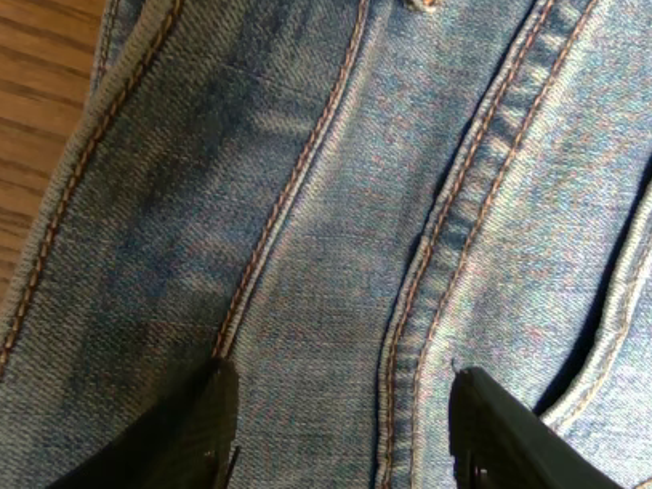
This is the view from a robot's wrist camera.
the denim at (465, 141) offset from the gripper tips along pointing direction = 0.05 meters
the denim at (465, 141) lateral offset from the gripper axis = Right by 0.03 meters
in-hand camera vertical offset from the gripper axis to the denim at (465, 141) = Up by 0.03 meters
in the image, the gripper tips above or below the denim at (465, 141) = Below
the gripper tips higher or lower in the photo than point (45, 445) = Higher
